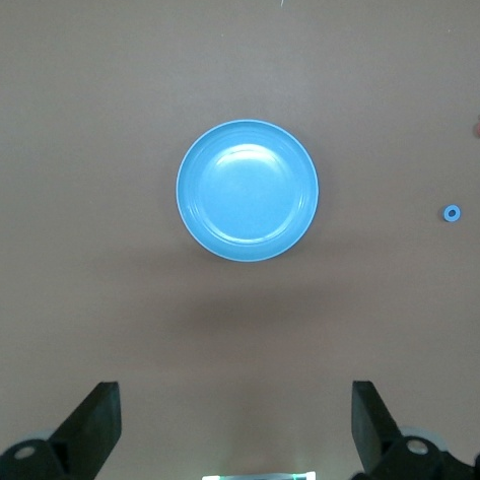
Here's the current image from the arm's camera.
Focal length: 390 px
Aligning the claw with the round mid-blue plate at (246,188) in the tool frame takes 0.013 m to the left and 0.102 m up.
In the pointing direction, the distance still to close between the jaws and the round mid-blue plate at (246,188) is 0.410 m.
